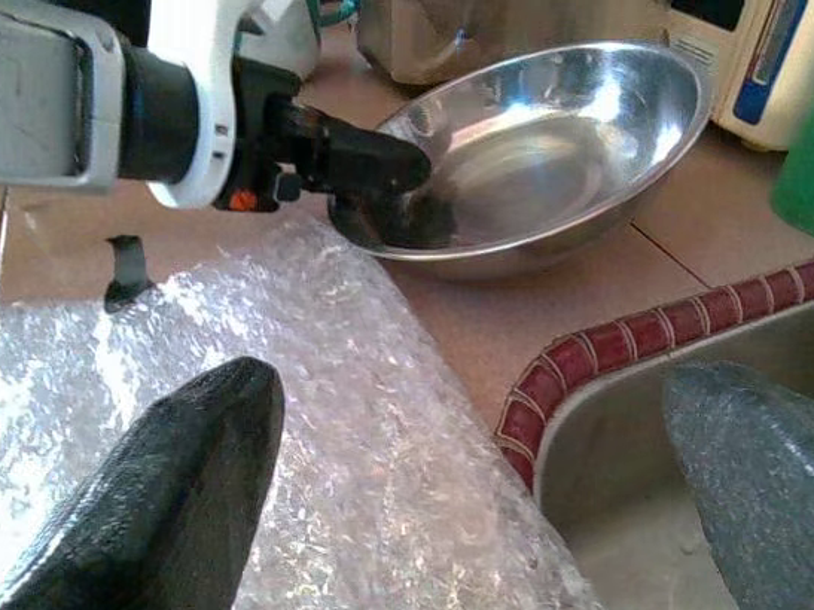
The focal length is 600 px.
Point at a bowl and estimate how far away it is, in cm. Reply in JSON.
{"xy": [554, 140], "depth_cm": 29.8}
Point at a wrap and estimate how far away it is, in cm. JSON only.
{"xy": [329, 521], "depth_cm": 15.5}
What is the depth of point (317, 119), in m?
0.234
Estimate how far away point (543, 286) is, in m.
0.261
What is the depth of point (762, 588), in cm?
7.4
